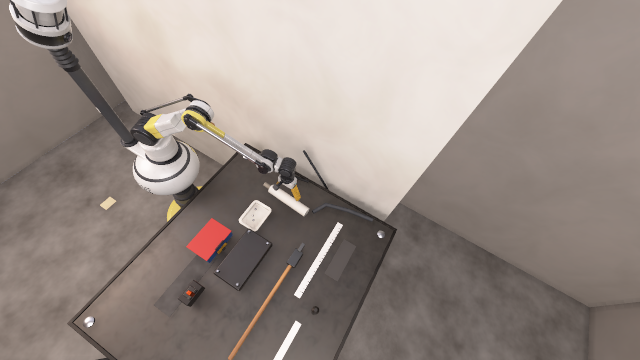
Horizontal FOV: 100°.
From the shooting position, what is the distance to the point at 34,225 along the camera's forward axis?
2.16m

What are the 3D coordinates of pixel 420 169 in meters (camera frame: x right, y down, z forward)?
(0.471, -0.049, 1.278)

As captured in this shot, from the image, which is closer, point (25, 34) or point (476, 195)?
point (25, 34)

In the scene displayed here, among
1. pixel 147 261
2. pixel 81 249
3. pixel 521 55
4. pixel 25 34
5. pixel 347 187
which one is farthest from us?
pixel 81 249

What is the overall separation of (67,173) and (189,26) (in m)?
2.01

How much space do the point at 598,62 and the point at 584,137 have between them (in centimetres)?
39.9

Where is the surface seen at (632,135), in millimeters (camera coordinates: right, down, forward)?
(1447, -206, 1262)

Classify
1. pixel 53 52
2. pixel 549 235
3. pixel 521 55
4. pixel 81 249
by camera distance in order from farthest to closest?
pixel 81 249 → pixel 549 235 → pixel 521 55 → pixel 53 52

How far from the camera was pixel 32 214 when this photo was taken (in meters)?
2.21

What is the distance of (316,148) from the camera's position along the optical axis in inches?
62.85

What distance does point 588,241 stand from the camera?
1.81m

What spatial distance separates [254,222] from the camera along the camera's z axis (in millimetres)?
1527

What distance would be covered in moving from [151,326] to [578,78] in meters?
2.21

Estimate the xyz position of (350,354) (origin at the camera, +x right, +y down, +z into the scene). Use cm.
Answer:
(21.7, 124.3, 194.1)

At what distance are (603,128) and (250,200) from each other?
1.82 metres

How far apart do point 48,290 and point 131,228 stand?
0.63 m

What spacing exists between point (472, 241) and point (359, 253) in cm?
151.3

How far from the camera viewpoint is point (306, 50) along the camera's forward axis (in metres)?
1.12

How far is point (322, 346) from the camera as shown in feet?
4.14

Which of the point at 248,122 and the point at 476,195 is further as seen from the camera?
the point at 476,195

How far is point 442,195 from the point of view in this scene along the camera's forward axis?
2.23 m

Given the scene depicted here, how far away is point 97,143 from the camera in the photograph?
2.60 metres
